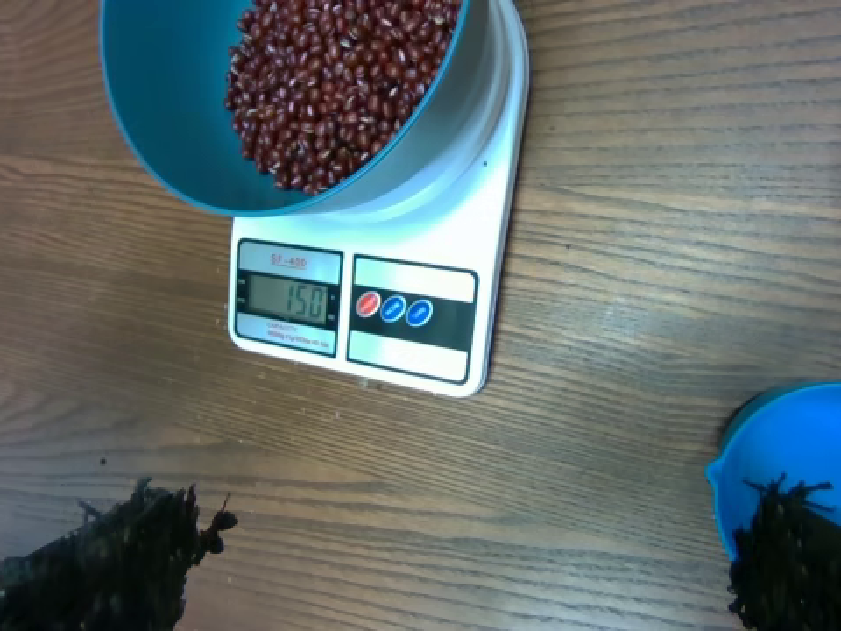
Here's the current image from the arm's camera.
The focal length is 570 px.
[request] How far to the left or right of where the gripper is pointing is the display at pixel (289, 302)?
[reply] left 10.2 centimeters
